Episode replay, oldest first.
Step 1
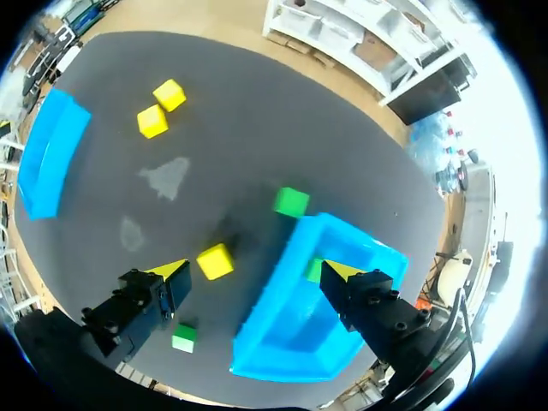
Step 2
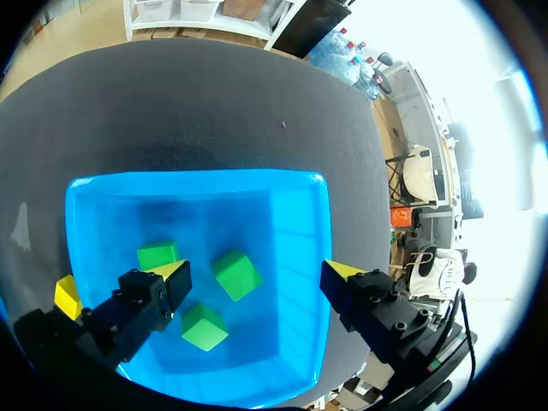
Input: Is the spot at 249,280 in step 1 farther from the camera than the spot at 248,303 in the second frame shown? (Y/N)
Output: Y
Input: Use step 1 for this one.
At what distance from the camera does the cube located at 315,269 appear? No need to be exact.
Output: About 20 cm
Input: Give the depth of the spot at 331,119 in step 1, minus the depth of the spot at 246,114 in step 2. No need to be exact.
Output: 7 cm
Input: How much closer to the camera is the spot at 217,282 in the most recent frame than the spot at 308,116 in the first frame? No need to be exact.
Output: 9 cm
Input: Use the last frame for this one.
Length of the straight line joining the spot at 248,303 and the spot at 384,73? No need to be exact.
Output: About 255 cm
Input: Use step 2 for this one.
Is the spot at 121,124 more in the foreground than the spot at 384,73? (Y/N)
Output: Y
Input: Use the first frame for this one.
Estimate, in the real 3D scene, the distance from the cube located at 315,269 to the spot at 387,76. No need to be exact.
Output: About 164 cm
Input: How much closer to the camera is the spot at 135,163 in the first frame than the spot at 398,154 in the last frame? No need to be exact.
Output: 153 cm
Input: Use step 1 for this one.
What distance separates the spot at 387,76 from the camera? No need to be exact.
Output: About 95 cm
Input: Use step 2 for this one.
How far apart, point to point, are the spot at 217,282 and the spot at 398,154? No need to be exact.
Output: About 245 cm
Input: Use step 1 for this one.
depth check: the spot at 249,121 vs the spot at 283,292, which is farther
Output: The spot at 249,121
